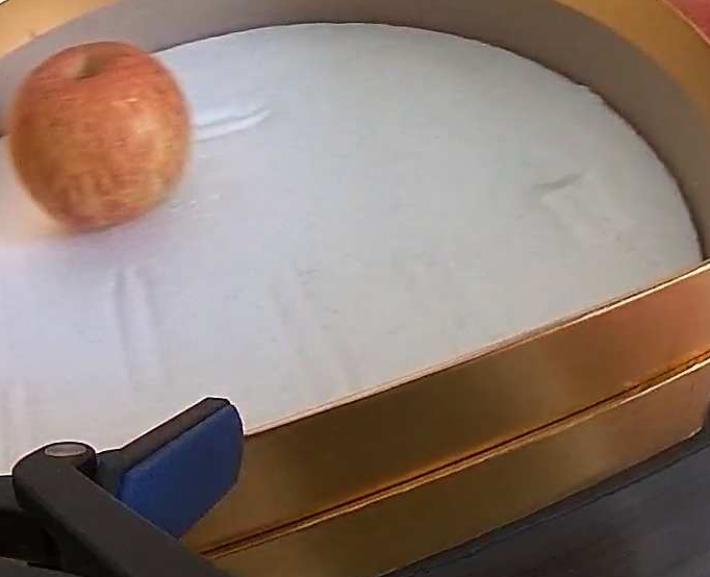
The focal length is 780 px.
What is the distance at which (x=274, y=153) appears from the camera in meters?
0.34

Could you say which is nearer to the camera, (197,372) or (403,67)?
(197,372)

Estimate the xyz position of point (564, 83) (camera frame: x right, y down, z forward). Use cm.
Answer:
(10.2, -10.1, 36.2)

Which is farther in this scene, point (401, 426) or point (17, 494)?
point (401, 426)

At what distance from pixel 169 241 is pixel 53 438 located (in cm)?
9.9

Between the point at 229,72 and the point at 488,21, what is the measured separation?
0.458 feet

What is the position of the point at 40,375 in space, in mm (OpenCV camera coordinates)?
(-116, 33, 268)

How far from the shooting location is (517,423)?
0.19 meters

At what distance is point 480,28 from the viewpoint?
0.39 metres

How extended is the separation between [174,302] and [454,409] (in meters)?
0.14

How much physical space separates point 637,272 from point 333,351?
4.57 inches

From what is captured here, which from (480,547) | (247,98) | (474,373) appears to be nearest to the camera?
(474,373)

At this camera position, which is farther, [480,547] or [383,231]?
[383,231]

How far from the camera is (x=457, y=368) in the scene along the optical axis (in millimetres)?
169

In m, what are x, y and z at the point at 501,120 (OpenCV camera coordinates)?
(0.067, -0.078, 0.348)

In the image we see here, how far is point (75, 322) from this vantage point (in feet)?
0.93

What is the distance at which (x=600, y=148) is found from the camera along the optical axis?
1.077 feet

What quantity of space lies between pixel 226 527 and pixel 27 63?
0.971 feet

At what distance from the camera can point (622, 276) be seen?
10.82 inches

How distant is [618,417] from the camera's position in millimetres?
209

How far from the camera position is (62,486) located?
0.09m

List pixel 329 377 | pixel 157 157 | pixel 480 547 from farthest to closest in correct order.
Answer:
pixel 157 157 → pixel 329 377 → pixel 480 547

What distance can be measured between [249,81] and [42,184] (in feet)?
0.46
